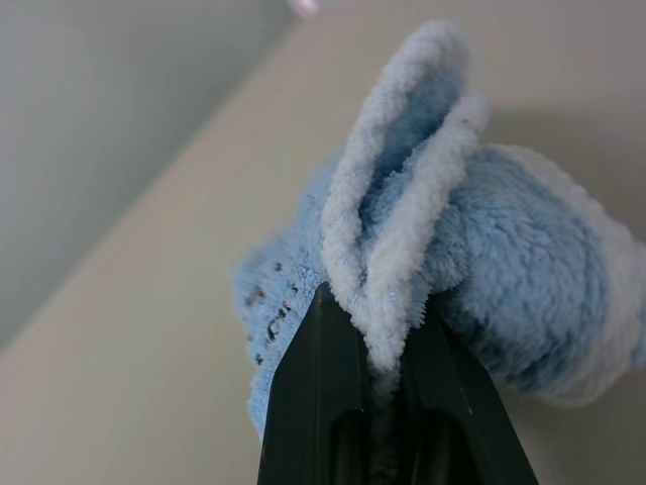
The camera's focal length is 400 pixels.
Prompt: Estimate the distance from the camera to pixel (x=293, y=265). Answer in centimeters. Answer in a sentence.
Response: Pixel (x=293, y=265) sits about 10.7 cm away.

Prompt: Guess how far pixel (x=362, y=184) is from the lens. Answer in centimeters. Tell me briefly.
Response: Somewhere near 7.1 cm.

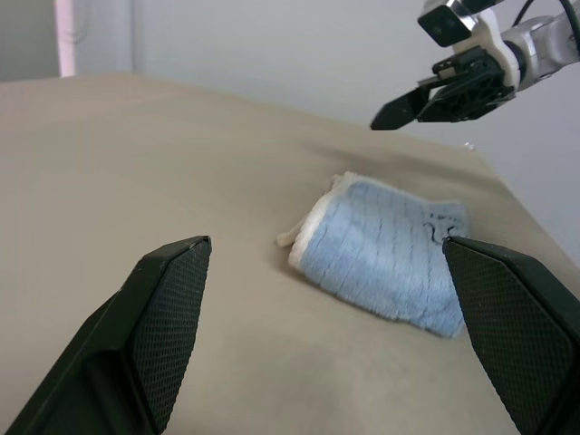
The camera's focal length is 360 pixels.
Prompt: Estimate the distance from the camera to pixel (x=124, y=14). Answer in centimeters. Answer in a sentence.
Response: Pixel (x=124, y=14) sits about 77.4 cm away.

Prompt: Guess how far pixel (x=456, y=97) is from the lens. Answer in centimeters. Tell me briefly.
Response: Somewhere near 31.4 cm.

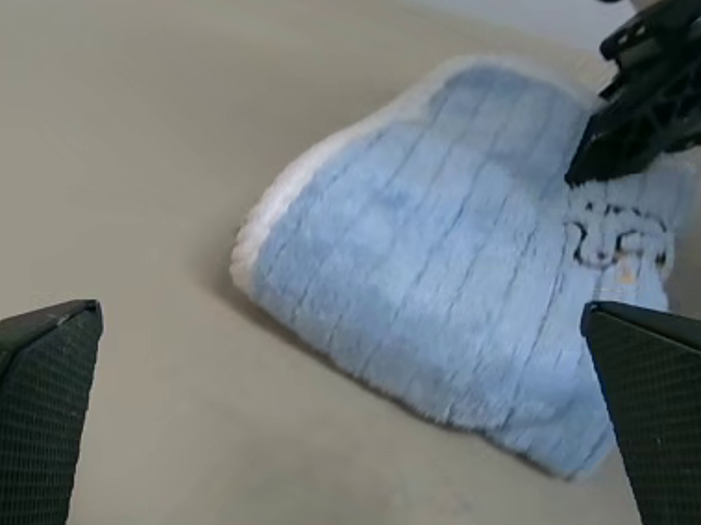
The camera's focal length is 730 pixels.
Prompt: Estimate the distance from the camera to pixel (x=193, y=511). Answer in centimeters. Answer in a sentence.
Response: Pixel (x=193, y=511) sits about 15.0 cm away.

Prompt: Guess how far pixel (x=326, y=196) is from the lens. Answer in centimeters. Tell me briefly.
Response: Somewhere near 20.8 cm.

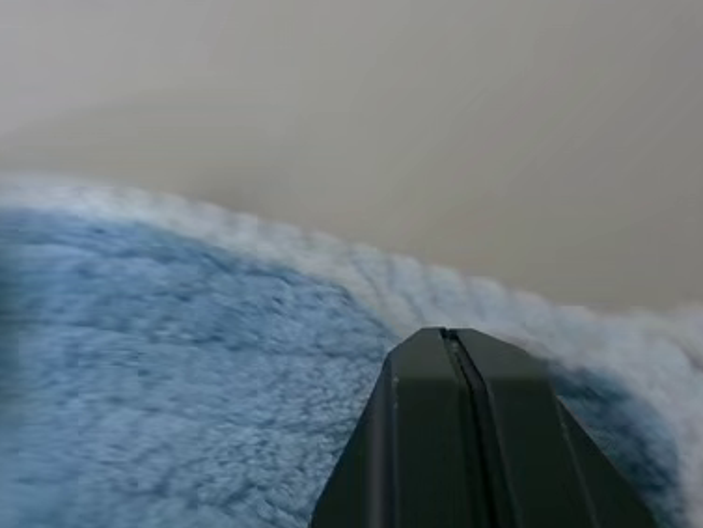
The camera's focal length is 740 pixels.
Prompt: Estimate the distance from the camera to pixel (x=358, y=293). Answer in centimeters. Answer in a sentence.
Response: Pixel (x=358, y=293) sits about 10.3 cm away.

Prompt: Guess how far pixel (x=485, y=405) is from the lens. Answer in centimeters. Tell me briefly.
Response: Somewhere near 7.1 cm.

